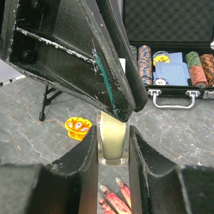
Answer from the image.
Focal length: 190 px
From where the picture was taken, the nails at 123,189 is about 13.6 inches away.
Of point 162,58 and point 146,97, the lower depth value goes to point 146,97.
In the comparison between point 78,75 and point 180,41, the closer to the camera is point 78,75.
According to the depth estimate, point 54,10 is 4.3 inches from the camera.
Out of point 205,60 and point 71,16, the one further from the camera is point 205,60.
